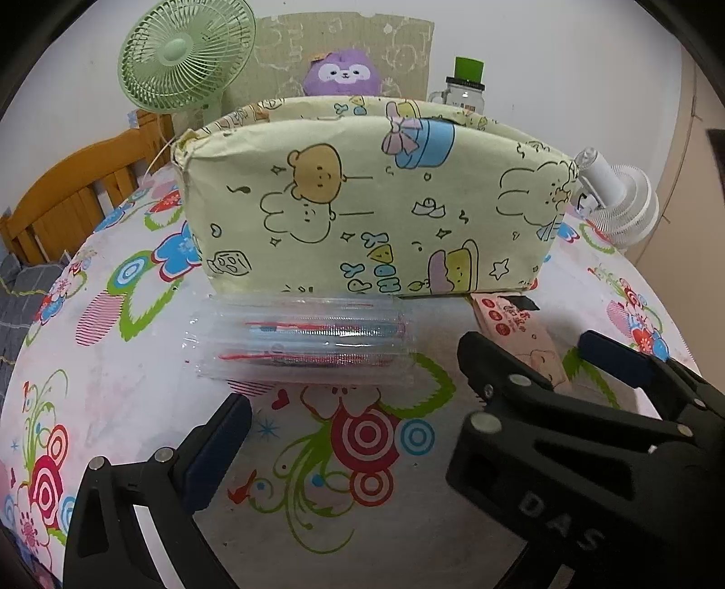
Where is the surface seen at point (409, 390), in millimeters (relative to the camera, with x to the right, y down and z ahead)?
(20, 34, 124)

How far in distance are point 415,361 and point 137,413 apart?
149mm

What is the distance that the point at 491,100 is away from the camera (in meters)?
0.45

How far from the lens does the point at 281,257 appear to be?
0.393 feet

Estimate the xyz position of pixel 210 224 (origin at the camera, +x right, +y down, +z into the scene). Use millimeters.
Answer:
(-64, -38, 99)

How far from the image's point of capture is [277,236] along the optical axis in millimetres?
111

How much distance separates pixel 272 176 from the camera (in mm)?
89

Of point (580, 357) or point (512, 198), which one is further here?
point (580, 357)

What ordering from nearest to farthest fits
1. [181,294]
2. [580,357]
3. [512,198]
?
[512,198]
[580,357]
[181,294]

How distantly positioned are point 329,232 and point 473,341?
2.96 inches

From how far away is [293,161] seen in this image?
86 mm

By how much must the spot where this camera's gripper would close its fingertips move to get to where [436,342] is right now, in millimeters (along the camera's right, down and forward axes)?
(37, -21, 12)

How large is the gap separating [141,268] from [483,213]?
0.25 metres

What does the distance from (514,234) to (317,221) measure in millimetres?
101

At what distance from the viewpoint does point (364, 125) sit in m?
0.08

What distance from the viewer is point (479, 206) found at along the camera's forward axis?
0.371ft

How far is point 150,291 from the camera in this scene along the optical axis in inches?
6.27

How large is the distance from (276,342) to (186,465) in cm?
6.3

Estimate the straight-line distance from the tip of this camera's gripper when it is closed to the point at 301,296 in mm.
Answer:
55

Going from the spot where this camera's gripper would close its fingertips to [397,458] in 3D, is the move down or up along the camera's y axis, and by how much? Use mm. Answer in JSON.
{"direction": "down", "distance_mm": 23}

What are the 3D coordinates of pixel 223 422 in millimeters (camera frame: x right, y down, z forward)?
(-50, 37, 84)

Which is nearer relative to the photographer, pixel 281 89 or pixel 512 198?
pixel 512 198

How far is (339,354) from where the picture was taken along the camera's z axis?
114 millimetres

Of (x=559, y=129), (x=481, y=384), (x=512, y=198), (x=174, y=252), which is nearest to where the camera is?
(x=481, y=384)

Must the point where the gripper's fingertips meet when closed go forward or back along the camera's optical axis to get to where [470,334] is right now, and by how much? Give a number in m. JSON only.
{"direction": "back", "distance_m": 0.020}

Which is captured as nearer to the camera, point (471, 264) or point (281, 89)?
point (471, 264)

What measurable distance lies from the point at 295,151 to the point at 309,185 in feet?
0.05
